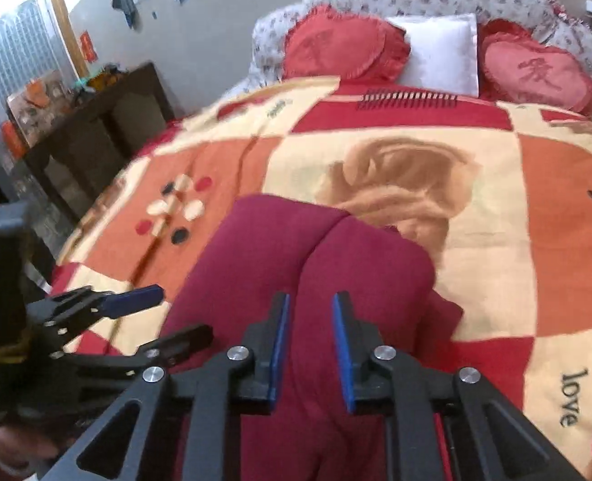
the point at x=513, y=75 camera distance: 47.8 centimetres
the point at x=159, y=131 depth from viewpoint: 178.4 centimetres
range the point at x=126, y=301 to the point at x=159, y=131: 201.5 centimetres
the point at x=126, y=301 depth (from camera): 18.8 centimetres
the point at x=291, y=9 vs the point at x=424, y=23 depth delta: 21.7 centimetres
